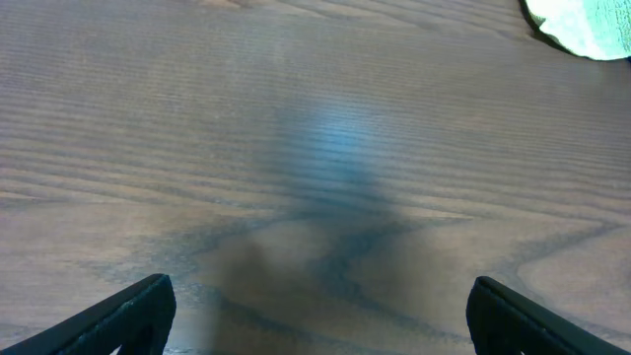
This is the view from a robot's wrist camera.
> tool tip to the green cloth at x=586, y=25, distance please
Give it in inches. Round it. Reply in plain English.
The green cloth at x=586, y=25 is located 16 in from the end effector's fingertips.
